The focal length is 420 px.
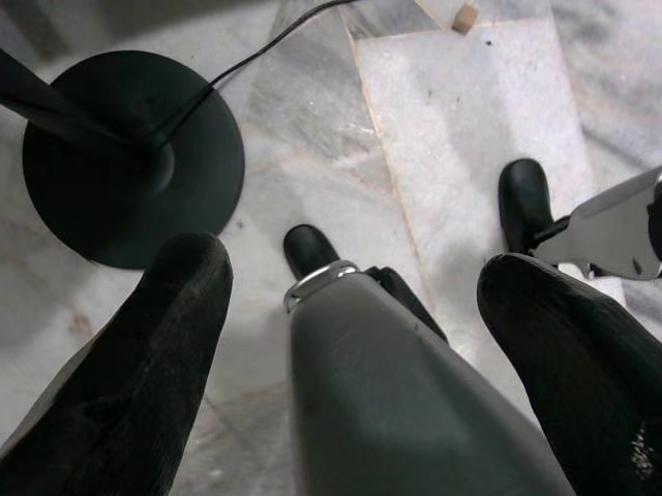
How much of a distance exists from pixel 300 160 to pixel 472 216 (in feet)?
0.863

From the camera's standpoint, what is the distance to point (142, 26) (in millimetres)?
560

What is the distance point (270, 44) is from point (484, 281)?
1.862ft

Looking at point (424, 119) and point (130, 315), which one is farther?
point (424, 119)

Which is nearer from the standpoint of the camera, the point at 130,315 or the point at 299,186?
the point at 130,315

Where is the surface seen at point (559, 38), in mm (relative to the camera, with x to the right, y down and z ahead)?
(327, -306, 601)

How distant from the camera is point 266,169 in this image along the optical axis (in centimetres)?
59.3

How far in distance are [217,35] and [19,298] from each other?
461 millimetres

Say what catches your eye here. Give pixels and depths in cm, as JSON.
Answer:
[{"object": "marble floor", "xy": [465, 123], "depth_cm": 60.4}, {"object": "standing fan", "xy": [129, 155], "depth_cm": 54.6}]

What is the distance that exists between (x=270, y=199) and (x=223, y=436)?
1.168 ft

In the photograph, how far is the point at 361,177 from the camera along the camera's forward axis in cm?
60.3

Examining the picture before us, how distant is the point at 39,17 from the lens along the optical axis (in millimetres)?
553

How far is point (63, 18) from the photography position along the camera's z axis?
554mm

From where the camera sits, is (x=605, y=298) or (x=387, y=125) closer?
(x=605, y=298)

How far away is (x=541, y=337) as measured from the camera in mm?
79

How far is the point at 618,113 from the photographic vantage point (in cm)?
61.6

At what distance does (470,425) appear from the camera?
0.102 metres

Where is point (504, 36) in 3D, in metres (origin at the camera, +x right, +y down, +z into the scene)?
(0.245, -0.306, 0.595)
